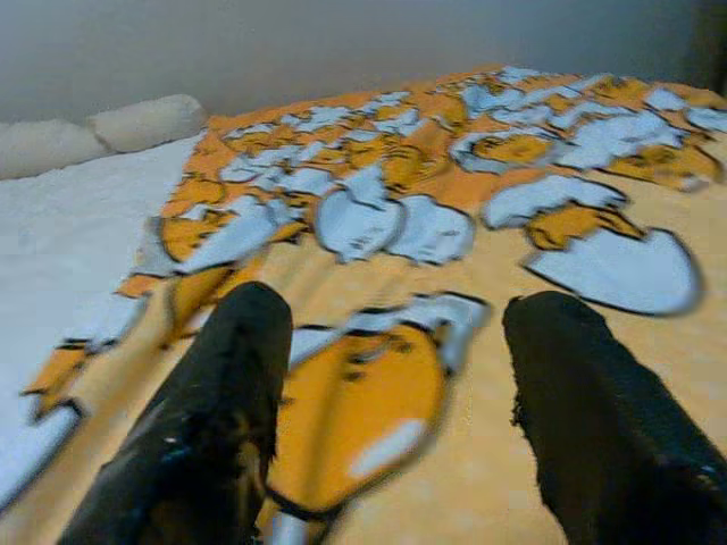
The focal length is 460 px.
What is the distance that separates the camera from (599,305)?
1.081 ft

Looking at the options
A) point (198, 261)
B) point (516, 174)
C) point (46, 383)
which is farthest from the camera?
point (516, 174)

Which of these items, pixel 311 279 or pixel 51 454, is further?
pixel 311 279

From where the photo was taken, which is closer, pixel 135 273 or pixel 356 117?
pixel 135 273

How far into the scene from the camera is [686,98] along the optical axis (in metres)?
0.710

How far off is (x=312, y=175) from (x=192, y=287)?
12.58 inches

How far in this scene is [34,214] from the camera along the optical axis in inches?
32.95

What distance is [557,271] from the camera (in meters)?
0.370

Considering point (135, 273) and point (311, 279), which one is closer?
point (311, 279)

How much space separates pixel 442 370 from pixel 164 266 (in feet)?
1.185

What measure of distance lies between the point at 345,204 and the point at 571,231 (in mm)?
242

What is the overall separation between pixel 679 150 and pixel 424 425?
50.0 centimetres

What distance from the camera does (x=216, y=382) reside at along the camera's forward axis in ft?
0.221

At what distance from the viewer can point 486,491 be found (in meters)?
0.227

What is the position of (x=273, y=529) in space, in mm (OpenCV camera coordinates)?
(-43, 127, 225)

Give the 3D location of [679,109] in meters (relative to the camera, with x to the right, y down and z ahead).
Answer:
(0.460, -0.234, 0.663)

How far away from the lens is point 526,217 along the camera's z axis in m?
0.453

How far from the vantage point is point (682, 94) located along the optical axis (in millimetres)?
730

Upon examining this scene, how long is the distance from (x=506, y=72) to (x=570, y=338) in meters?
1.336

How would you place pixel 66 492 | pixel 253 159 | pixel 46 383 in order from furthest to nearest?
1. pixel 253 159
2. pixel 46 383
3. pixel 66 492

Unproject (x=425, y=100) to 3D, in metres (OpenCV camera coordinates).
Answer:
(0.147, -0.395, 1.067)

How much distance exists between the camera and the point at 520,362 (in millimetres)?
99

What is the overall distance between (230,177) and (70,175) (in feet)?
1.716
